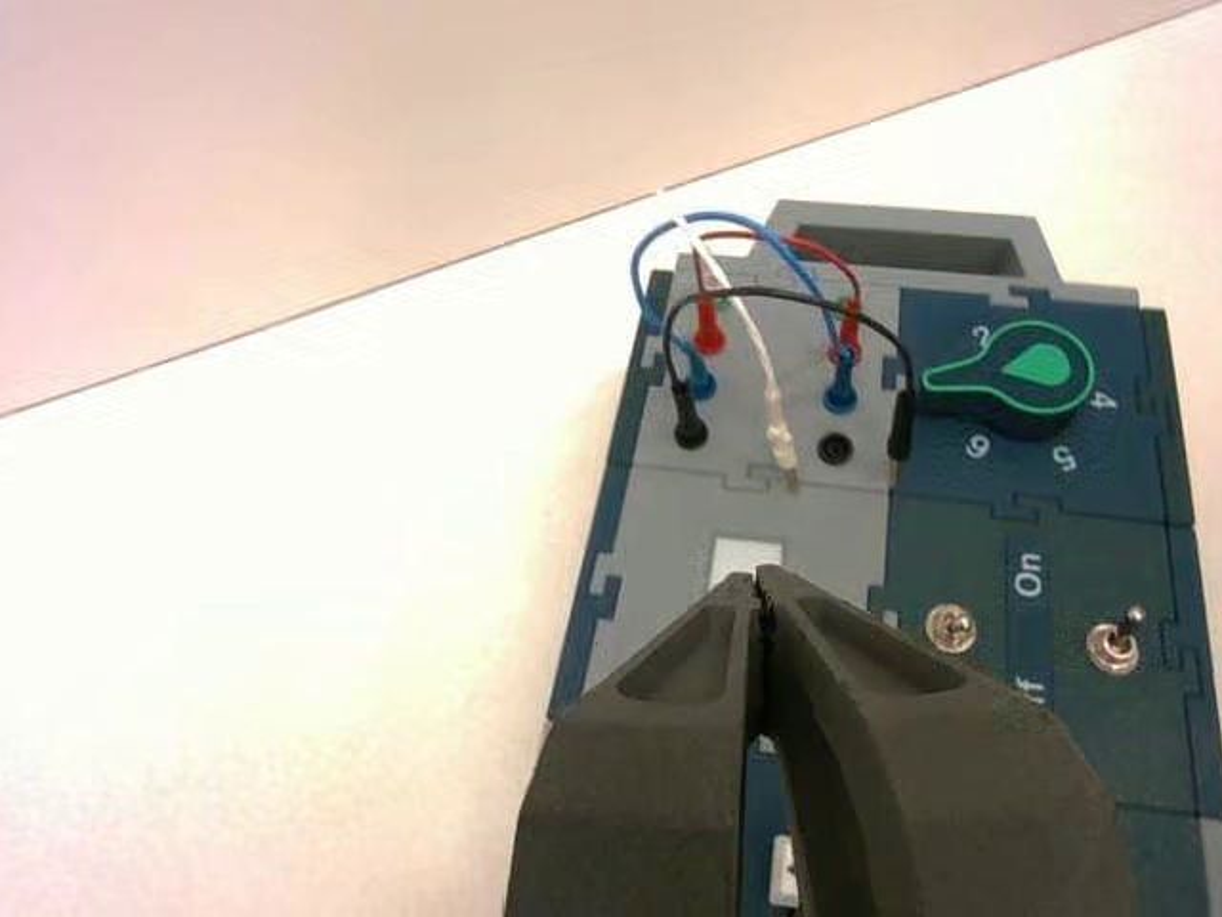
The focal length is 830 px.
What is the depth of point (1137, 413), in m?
0.316
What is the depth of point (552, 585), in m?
0.393
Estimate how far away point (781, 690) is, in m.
0.121
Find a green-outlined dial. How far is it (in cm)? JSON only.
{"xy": [1026, 381], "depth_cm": 30.2}
